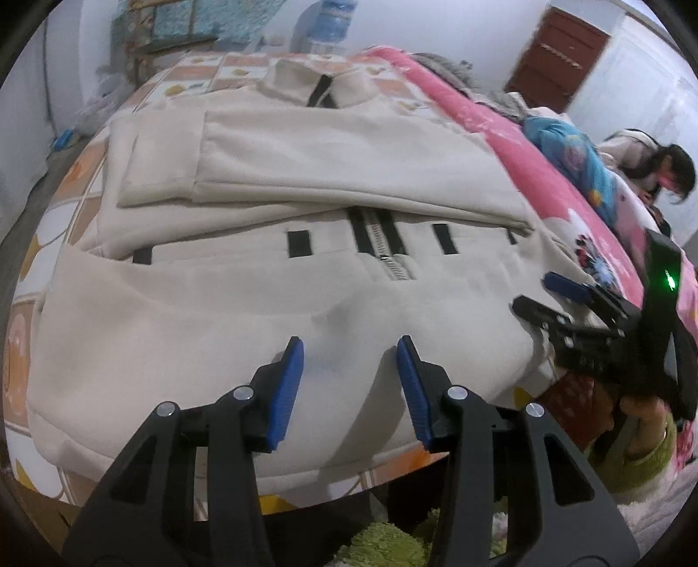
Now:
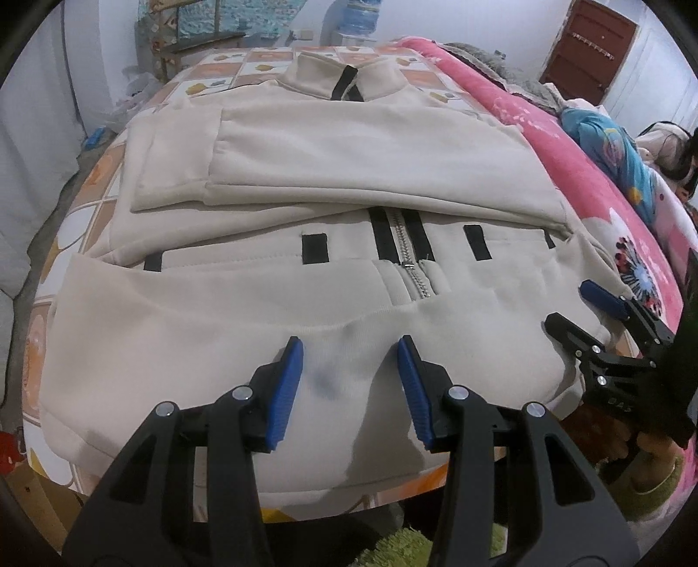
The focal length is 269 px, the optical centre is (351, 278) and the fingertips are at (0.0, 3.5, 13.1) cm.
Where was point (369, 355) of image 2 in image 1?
[360, 343]
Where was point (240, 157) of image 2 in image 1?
[226, 157]
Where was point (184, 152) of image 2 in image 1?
[171, 151]
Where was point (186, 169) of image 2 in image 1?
[174, 167]
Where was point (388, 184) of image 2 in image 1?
[367, 186]
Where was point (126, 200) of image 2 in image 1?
[112, 196]
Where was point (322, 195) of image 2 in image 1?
[306, 194]
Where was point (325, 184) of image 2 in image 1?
[308, 184]
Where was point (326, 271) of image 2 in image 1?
[311, 263]
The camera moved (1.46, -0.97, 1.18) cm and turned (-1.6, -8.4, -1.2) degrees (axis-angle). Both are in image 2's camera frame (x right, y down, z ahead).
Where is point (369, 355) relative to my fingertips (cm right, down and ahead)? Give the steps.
In image 1: (360, 343)
Lens distortion: small
Corrected for the turn = (360, 343) rotated by (1.6, 8.4, 1.2) degrees = (398, 337)
Disparity in x = 398 - 369 = 29 px
Pixels from centre = 398 - 351 = 47 px
Depth = (focal length * move right - pixels from centre * move ahead) / disparity = (269 * 1.46 - 47 * 1.18) / 29 = (392.74 - 55.46) / 29 = 337.28 / 29 = 11.6 cm
Right of the camera: about 0.8 cm
Down from the camera: about 3.5 cm
Offset = (right, down, depth) - fingertips = (0.8, 3.5, 11.6) - (0.0, 3.5, 13.1) = (0.8, 0.0, -1.5) cm
Between the fingers? yes
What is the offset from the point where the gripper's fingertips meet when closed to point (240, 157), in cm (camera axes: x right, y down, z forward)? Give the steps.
In image 1: (226, 157)
Lens distortion: too large to triangulate
Depth by eye: about 17.0 cm
Right of the camera: about -8.1 cm
Down from the camera: about -8.8 cm
Offset = (right, down, depth) - fingertips = (-8.1, -8.8, 17.0) - (0.0, 3.5, 13.1) = (-8.1, -12.3, 3.9) cm
Between the fingers? no
